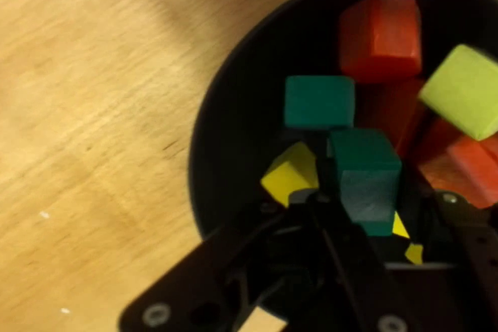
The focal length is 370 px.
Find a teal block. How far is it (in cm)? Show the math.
Position in the image: (367, 159)
Edge pixels: (340, 187), (399, 176)
Span in pixels = sqrt((399 - 340)**2 + (187 - 176)**2) = 60 px
Actual span ~ 2.4 cm
Depth = focal length * actual span / span in pixels = 370 * 2.4 / 60 = 14.8 cm
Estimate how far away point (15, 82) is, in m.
0.206
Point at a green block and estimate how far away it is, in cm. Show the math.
Position in the image: (320, 95)
Edge pixels: (285, 102), (354, 102)
Span in pixels = 354 - 285 = 69 px
Actual span ~ 3.3 cm
Depth = focal length * actual span / span in pixels = 370 * 3.3 / 69 = 17.7 cm
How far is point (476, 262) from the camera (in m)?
0.089
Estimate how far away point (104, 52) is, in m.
0.204
